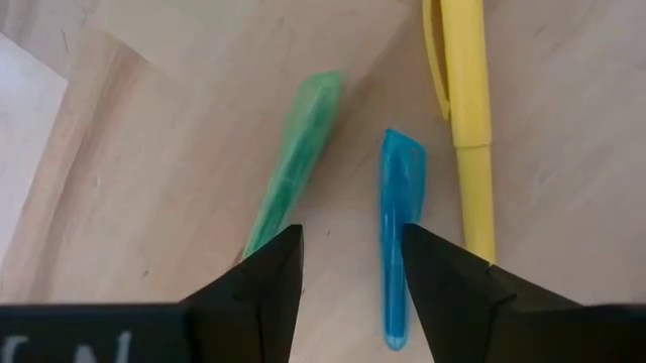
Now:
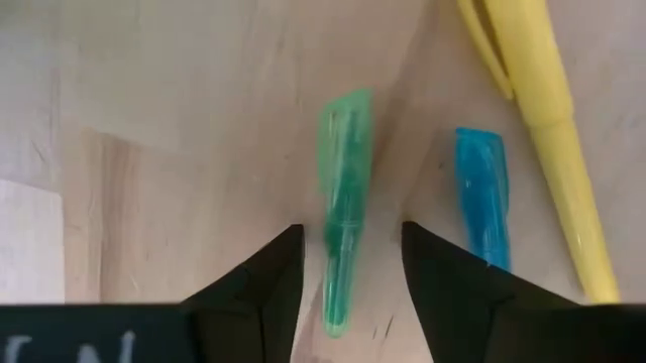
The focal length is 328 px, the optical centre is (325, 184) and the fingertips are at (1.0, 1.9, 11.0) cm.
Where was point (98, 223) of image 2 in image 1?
[89, 114]
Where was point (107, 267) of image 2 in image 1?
[81, 156]
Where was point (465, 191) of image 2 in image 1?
[384, 187]
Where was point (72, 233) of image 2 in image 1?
[64, 115]
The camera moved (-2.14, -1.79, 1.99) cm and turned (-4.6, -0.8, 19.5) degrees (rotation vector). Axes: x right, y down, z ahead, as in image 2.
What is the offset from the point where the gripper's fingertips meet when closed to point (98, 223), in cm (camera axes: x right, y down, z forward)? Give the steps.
Same point in image 1: (89, 114)
Lens distortion: small
With the camera's turn undone = (89, 114) rotated by (4.6, 0.8, -19.5) degrees = (79, 170)
Shift in y = 170 − 223 = -53 px
Pixels from centre = 170 − 184 = -14 px
Depth = (focal length × move down − pixels from centre × move ahead) ÷ shift = (328 × (-1.79) − (-14) × 1.99) ÷ (-53) = (-587.12 − (-27.86)) ÷ (-53) = -559.26 ÷ (-53) = 10.6 cm
Right of the camera = (x − centre x) × depth ÷ focal length = (98 − 325) × 10.6 ÷ 328 = -7.3 cm
Down from the camera = (y − centre y) × depth ÷ focal length = (223 − 184) × 10.6 ÷ 328 = 1.3 cm
From the fingertips = (right, down, depth) − fingertips = (-7.3, 1.3, 10.6) − (1.0, 1.9, 11.0) = (-8.3, -0.6, -0.4) cm
If I closed now, would that point be between the fingertips? no
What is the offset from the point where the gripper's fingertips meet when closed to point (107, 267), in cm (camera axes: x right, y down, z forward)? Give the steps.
Same point in image 1: (81, 156)
Lens distortion: small
With the camera's turn undone = (81, 156) rotated by (4.6, 0.8, -19.5) degrees = (88, 212)
Shift in y = 212 − 267 = -55 px
Pixels from centre = 212 − 184 = 28 px
Depth = (focal length × move down − pixels from centre × move ahead) ÷ shift = (328 × (-1.79) − 28 × 1.99) ÷ (-55) = (-587.12 − 55.72) ÷ (-55) = -642.84 ÷ (-55) = 11.7 cm
Right of the camera = (x − centre x) × depth ÷ focal length = (107 − 325) × 11.7 ÷ 328 = -7.8 cm
Down from the camera = (y − centre y) × depth ÷ focal length = (267 − 184) × 11.7 ÷ 328 = 3.0 cm
From the fingertips = (right, down, depth) − fingertips = (-7.8, 3.0, 11.7) − (1.0, 1.9, 11.0) = (-8.8, 1.1, 0.7) cm
If I closed now, would that point be between the fingertips? no
